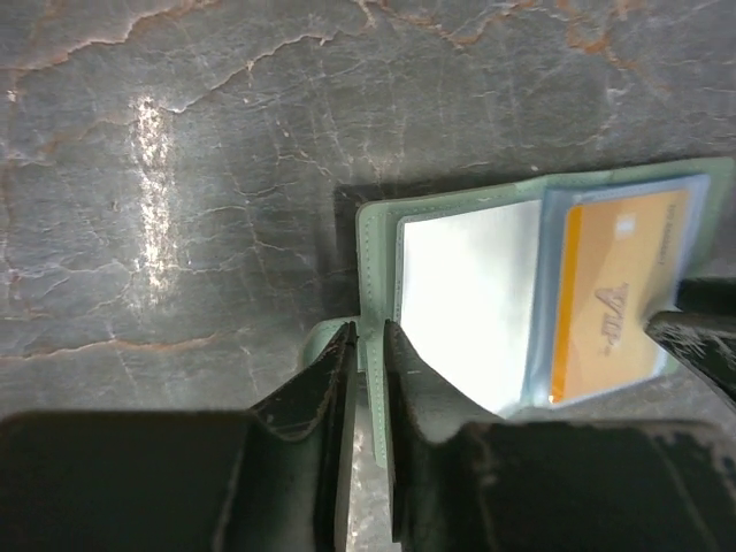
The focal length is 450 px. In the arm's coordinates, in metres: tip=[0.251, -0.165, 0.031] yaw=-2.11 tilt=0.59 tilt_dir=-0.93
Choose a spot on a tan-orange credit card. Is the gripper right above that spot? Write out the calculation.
Tan-orange credit card: pixel (622, 247)
Going straight down, the gripper lands at: (356, 315)
Offset right in the image ≈ 0.102 m
Offset up in the image ≈ 0.023 m
Image right, in the arm's axes = (cos(yaw), sin(yaw)) = (cos(-2.11), sin(-2.11)) = (-0.513, -0.858)
Image up, in the arm's axes = (-sin(yaw), cos(yaw)) = (0.858, -0.513)
Move = offset right · image right + offset up · image up = 0.102 · (-0.513, -0.858) + 0.023 · (0.858, -0.513) = (-0.033, -0.099) m
New position = tip + move = (0.251, -0.165) + (-0.033, -0.099) = (0.218, -0.264) m
Length of the move = √((-0.033)² + (-0.099)²) = 0.104 m
Lined up (within 0.02 m)? 0.104 ≥ 0.02, so no
